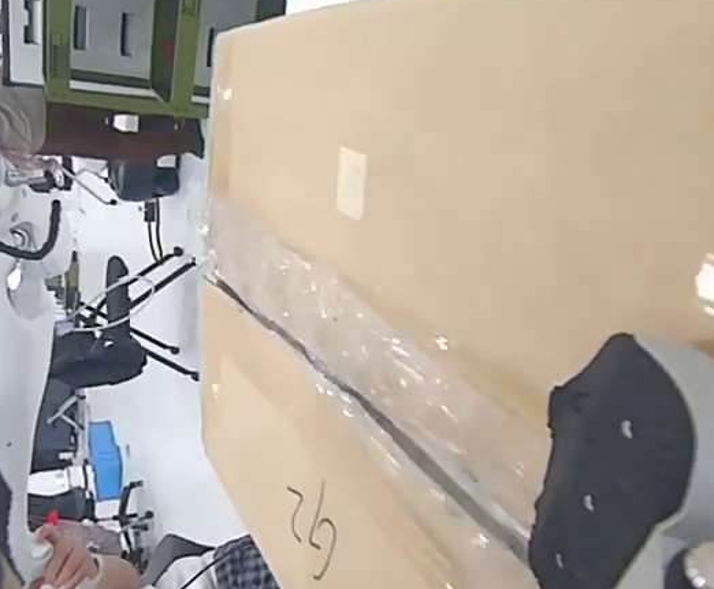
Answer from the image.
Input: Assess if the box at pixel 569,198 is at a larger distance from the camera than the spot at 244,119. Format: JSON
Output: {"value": false}
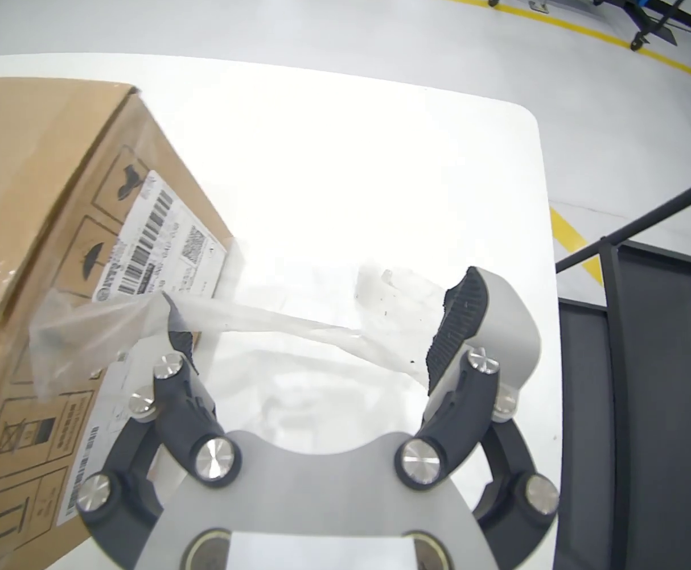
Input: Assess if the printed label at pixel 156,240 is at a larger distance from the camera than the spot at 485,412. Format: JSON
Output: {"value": true}
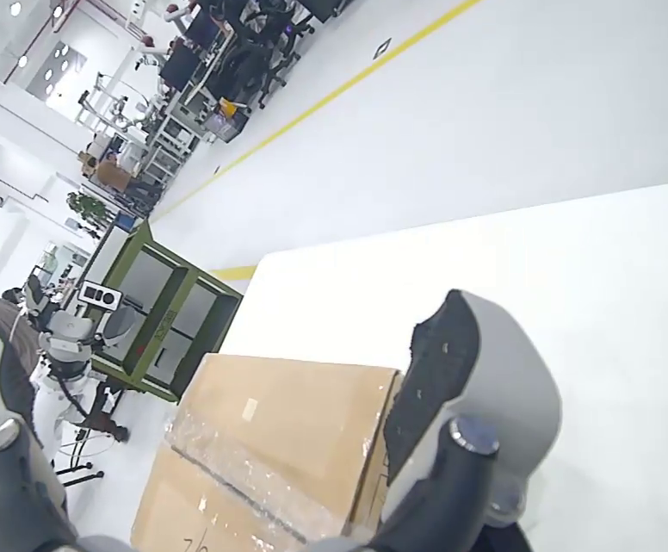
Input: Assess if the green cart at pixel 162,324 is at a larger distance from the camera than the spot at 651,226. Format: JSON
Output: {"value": true}
